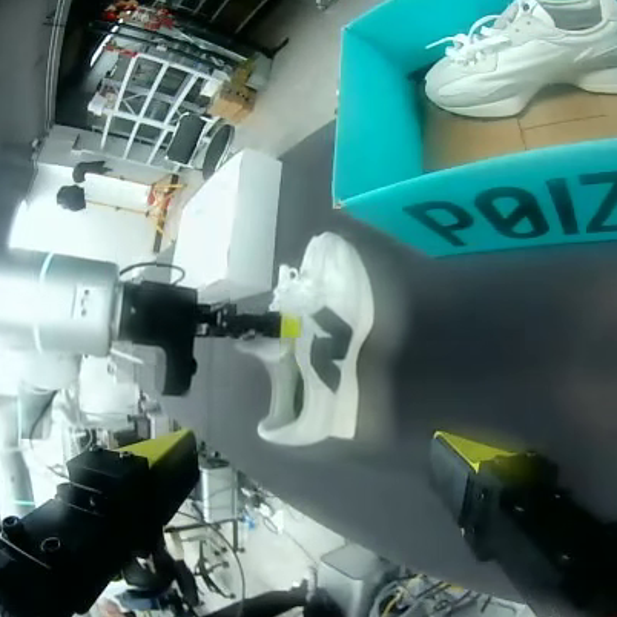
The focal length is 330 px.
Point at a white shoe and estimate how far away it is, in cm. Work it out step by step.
Position in the image: (330, 292)
Edges: (296, 444), (329, 233)
Apparent span = sqrt((329 - 296)^2 + (444 - 233)^2) = 214 px
Physical span ≈ 27.8 cm
Distance from the camera = focal length * physical span / apparent span = 330 * 27.8 / 214 = 42.9 cm
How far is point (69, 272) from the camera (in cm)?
22.3
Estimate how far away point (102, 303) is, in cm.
23.9
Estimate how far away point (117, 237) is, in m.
3.98
